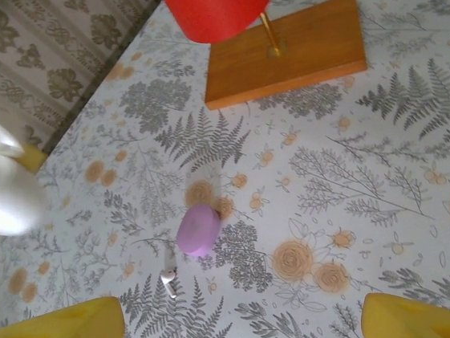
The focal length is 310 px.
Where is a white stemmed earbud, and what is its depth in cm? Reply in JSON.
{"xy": [168, 275], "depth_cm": 36.3}
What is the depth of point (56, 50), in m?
0.600
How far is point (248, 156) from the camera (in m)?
0.390
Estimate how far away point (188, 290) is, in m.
0.352
